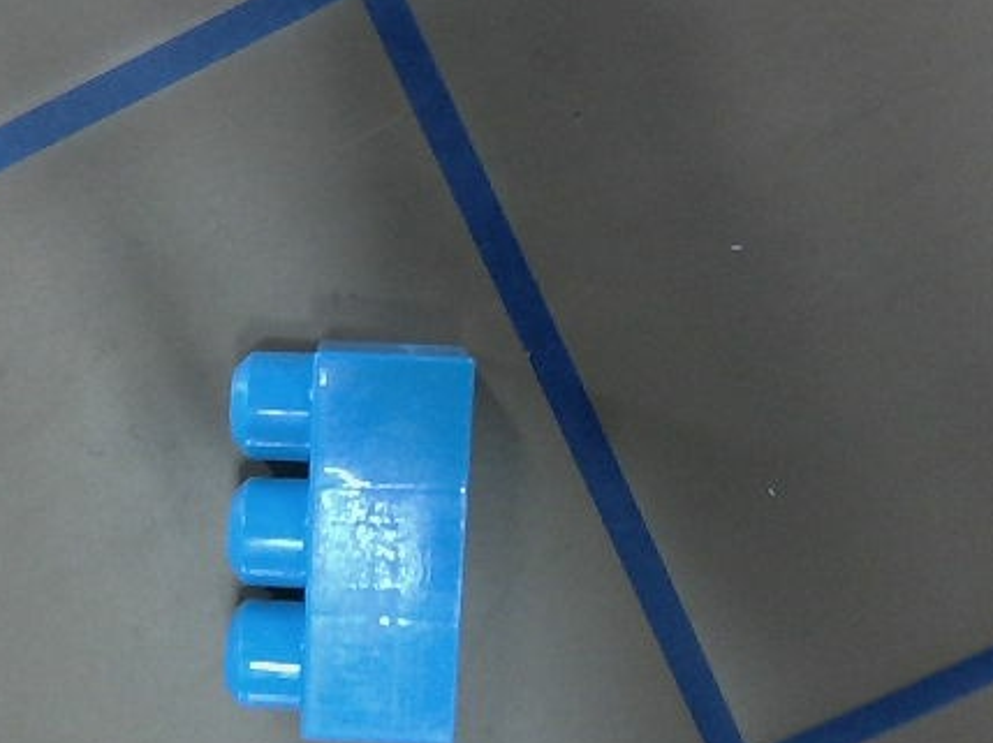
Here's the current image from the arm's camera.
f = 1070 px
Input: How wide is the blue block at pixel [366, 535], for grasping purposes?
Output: Roughly 56 mm.
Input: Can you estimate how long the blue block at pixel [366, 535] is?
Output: Roughly 95 mm.
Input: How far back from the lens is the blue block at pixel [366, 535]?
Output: Roughly 252 mm.
